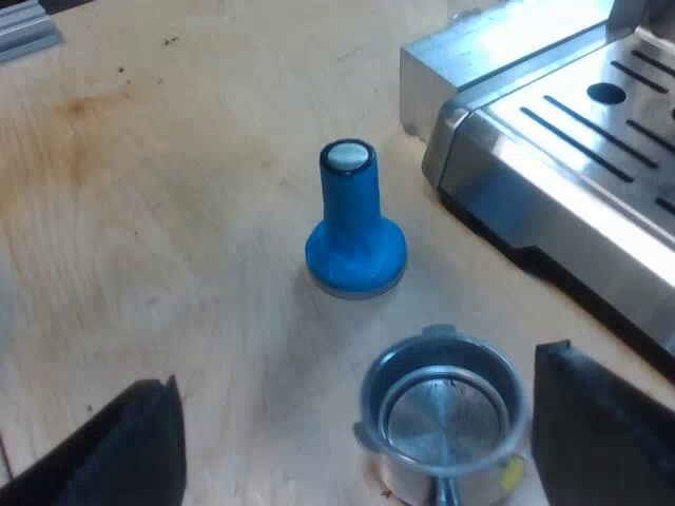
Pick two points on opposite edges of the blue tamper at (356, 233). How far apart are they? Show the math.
Physical size ≈ 7.5 cm
Endpoints: (356, 139), (356, 296)
Size in pixels = 296 - 139 = 157 px
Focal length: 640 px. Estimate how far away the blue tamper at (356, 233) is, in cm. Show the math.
Depth = focal length * physical size / size in pixels = 640 * 7.5 / 157 = 30.6 cm
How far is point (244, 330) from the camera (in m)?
0.305
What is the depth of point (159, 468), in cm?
10.2
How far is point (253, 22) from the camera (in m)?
0.496
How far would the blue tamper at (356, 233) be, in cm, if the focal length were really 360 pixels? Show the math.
Depth = focal length * physical size / size in pixels = 360 * 7.5 / 157 = 17.2 cm
